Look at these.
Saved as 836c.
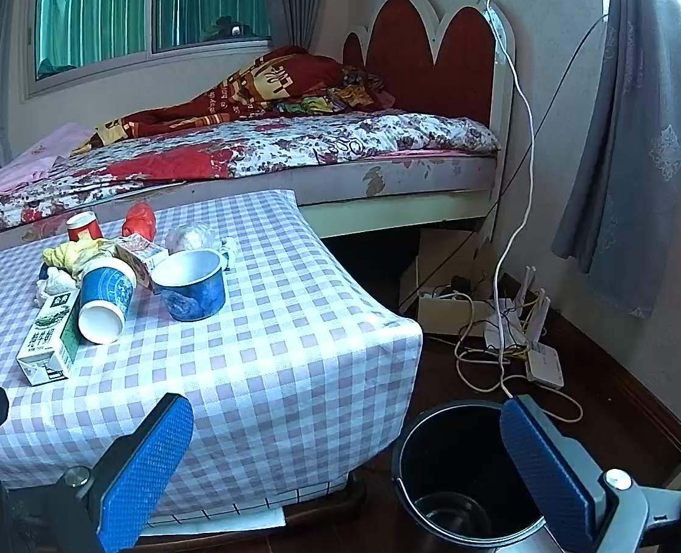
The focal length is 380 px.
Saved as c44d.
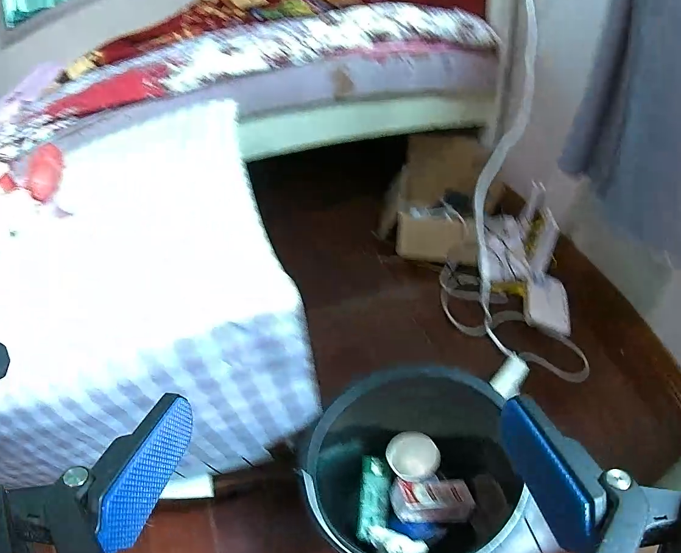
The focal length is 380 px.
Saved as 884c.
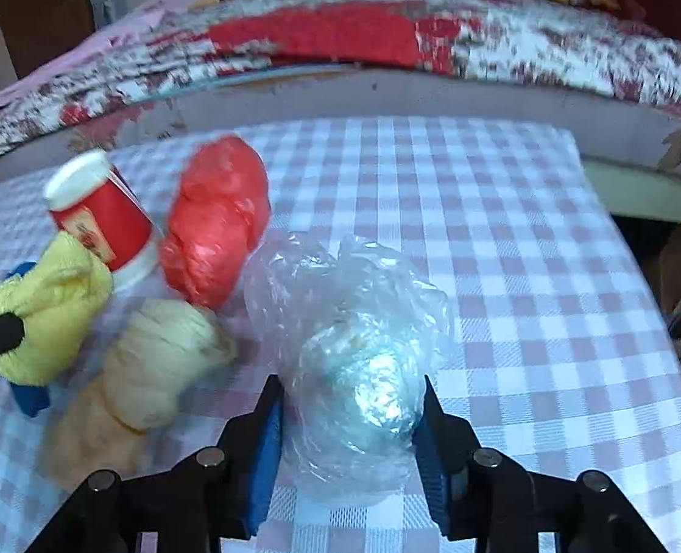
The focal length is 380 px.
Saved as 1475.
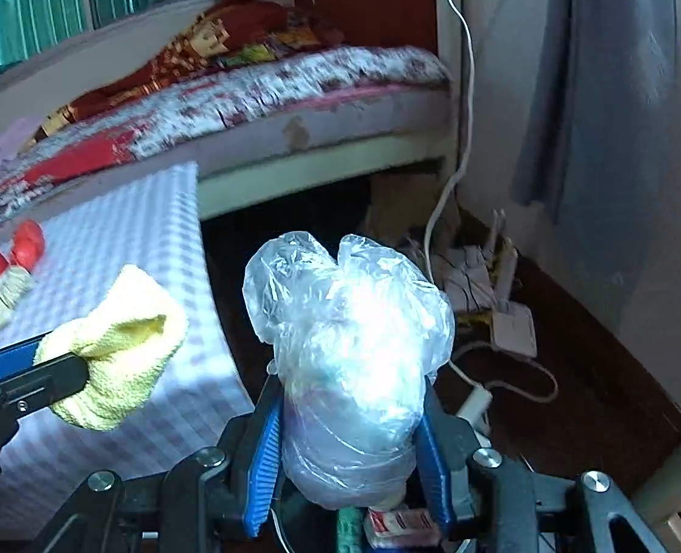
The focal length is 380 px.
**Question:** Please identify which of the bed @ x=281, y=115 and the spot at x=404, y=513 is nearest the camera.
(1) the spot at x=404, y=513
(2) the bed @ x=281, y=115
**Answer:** (1)

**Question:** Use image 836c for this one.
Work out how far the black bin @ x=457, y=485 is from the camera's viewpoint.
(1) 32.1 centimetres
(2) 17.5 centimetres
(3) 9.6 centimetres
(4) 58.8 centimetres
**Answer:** (4)

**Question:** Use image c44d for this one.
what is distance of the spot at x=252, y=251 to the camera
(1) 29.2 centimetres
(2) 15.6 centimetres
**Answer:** (1)

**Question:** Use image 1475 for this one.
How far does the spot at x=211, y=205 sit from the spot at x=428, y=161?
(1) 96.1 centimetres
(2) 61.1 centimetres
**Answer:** (2)

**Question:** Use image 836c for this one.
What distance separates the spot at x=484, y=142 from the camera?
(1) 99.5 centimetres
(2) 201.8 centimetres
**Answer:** (1)

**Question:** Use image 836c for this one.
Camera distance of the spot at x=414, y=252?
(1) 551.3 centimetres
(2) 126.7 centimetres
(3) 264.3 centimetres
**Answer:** (2)

